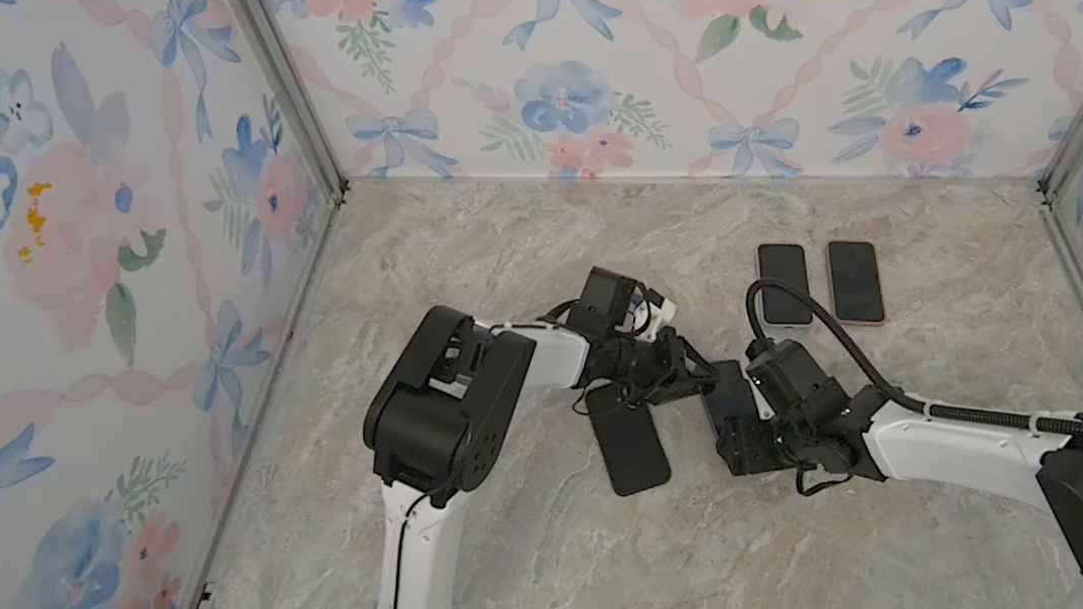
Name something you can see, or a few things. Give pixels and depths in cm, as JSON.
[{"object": "black phone", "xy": [856, 296], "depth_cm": 108.6}, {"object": "blue phone black screen", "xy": [784, 267], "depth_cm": 112.2}]
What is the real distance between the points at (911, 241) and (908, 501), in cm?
42.1
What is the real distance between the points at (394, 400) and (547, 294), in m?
0.523
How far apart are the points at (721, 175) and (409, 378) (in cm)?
78.4
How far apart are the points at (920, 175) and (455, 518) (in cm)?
98.3
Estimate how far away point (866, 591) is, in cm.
84.1
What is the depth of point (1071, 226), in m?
1.238
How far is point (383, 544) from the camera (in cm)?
60.8
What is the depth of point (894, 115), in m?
1.175
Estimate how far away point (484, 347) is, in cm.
62.5
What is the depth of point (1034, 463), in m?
0.512
